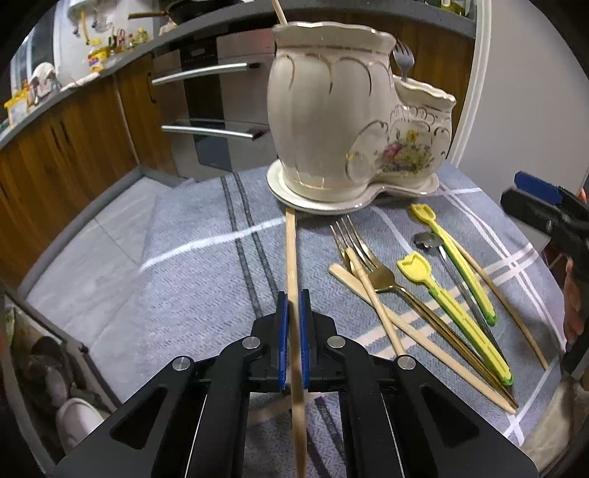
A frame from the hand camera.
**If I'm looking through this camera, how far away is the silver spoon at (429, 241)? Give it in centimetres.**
17.5 centimeters

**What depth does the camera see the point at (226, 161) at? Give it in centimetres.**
76.2 centimeters

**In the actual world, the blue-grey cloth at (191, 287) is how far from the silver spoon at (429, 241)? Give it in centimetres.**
19.6 centimeters

